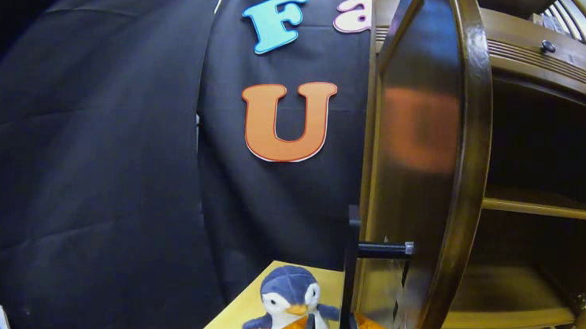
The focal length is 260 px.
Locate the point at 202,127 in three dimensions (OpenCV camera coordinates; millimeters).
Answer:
(-295, -143, 784)

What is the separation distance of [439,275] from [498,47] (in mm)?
363

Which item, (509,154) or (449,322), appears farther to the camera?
(509,154)

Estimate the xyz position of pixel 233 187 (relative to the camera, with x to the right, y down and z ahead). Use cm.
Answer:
(-19.7, 8.1, 81.3)

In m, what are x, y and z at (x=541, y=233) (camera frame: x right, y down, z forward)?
(0.695, 0.186, 0.426)

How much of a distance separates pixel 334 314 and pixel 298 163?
1.678 ft

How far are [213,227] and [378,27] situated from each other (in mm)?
807

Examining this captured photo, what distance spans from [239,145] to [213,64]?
32.9 centimetres

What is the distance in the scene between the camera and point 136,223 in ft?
1.903

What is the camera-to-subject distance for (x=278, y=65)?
77.2 cm

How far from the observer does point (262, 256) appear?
0.862m

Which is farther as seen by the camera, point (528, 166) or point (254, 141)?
point (254, 141)

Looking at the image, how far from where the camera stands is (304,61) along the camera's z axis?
0.757m

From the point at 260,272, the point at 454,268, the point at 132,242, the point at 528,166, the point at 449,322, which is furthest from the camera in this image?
the point at 260,272

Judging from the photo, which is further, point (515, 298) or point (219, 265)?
point (219, 265)

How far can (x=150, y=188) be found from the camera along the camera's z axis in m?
0.619

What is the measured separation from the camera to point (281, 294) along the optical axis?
323mm

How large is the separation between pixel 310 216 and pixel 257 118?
392 millimetres

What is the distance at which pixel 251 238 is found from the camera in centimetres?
85.3

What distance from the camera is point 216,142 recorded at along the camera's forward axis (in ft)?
2.567

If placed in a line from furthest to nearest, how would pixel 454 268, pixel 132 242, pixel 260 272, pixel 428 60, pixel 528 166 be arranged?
pixel 260 272 → pixel 132 242 → pixel 528 166 → pixel 428 60 → pixel 454 268

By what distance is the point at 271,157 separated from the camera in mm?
790

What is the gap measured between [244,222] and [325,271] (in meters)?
0.336
